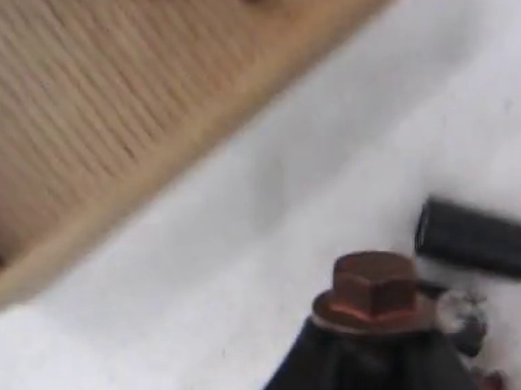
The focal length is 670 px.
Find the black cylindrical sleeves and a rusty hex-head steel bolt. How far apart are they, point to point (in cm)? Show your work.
Black cylindrical sleeves: at (475, 237), depth ≈ 22.2 cm
Rusty hex-head steel bolt: at (373, 288), depth ≈ 10.2 cm
Difference in the image plane ≈ 3.7 cm
Depth difference = 22.2 − 10.2 = 12.0 cm
Total distance = √(difference in the image plane² + depth difference²) = √(3.7² + 12.0²) = 12.6 cm
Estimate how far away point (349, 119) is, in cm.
23.2
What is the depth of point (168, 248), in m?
0.230
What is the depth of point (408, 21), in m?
0.232
